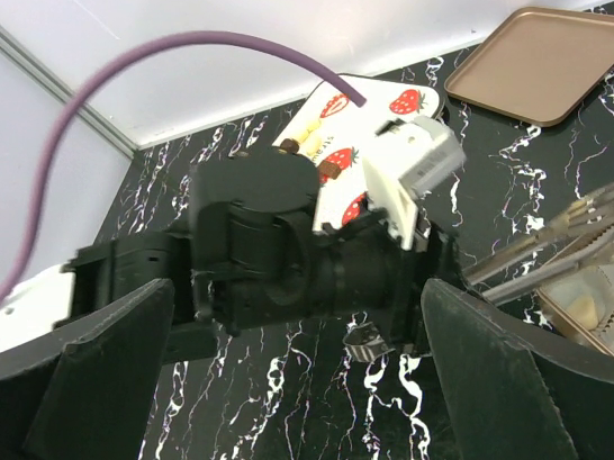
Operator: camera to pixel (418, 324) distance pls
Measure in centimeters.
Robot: ~29.6 cm
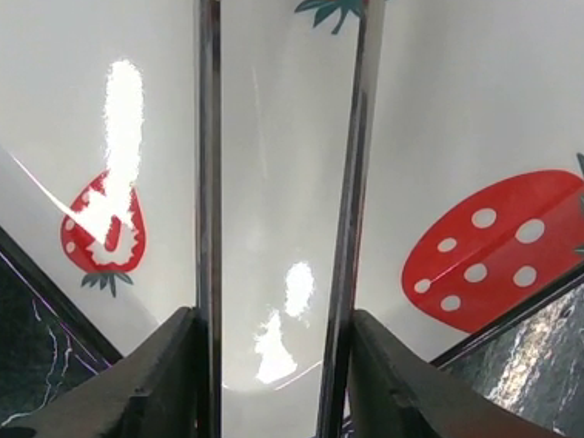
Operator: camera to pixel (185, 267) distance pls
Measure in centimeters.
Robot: ~21.2 cm
